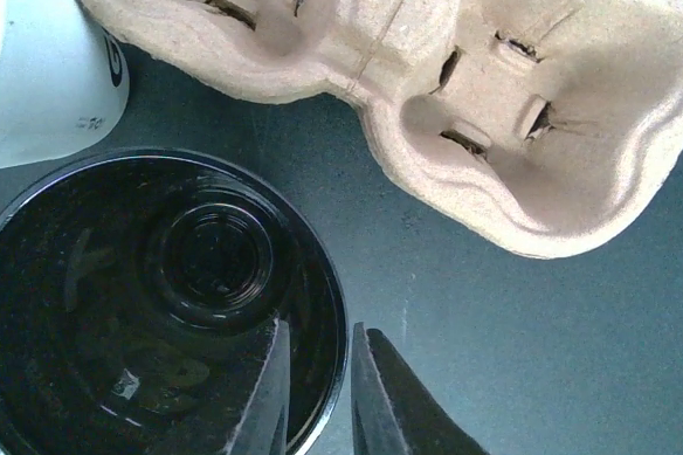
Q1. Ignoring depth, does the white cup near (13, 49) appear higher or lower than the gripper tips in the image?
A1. higher

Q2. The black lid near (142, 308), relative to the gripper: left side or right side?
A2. left

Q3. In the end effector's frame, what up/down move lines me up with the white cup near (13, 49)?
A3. 57 millimeters up

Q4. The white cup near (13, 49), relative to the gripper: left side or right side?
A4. left

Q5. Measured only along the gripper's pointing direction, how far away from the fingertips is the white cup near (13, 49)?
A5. 27 millimeters

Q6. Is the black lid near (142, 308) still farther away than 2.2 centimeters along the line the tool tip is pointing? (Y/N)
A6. Y

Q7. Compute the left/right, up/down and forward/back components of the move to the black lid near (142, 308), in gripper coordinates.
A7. 59 millimeters left, 28 millimeters down and 47 millimeters forward

